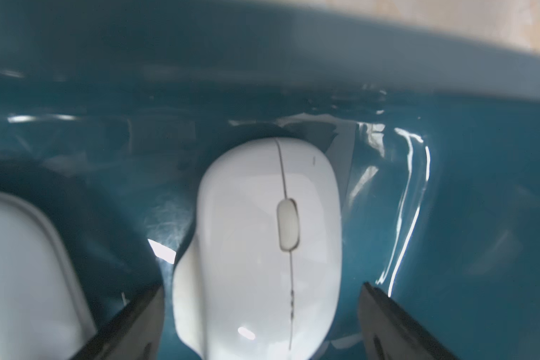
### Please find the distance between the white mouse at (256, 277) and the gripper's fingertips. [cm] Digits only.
2.4

